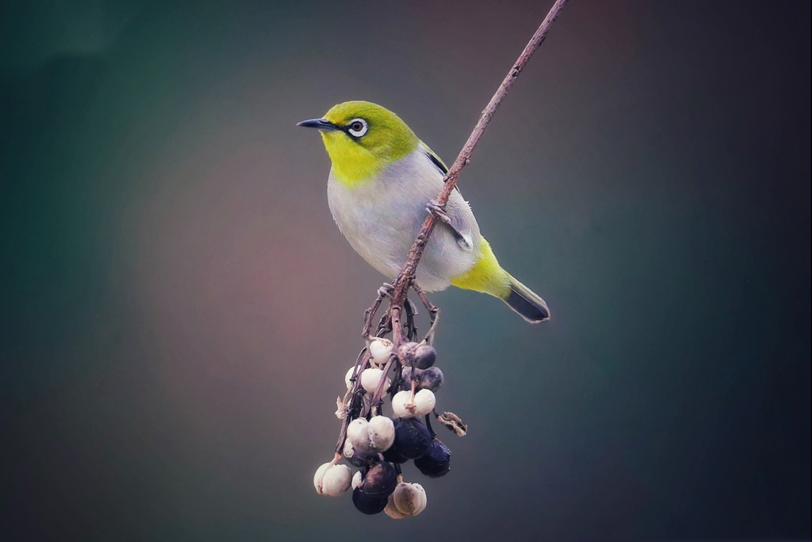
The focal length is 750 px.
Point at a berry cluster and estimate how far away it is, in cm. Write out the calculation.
Location: (388, 433)
Edge pixels: (372, 512), (406, 342)
Size in the image = √((406 - 372)² + (512 - 342)²) = 173 px
Real size ≈ 4.8 cm
Distance from the camera = focal length · real size / size in the image = 750 · 4.8 / 173 = 20.8 cm
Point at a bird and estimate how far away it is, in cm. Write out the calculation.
Location: (402, 203)
Edge pixels: (321, 118), (533, 322)
Size in the image = √((533 - 321)² + (322 - 118)²) = 294 px
Real size ≈ 10.1 cm
Distance from the camera = focal length · real size / size in the image = 750 · 10.1 / 294 = 25.8 cm
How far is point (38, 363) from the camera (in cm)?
29.4
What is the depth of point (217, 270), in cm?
30.8
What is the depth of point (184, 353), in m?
0.30
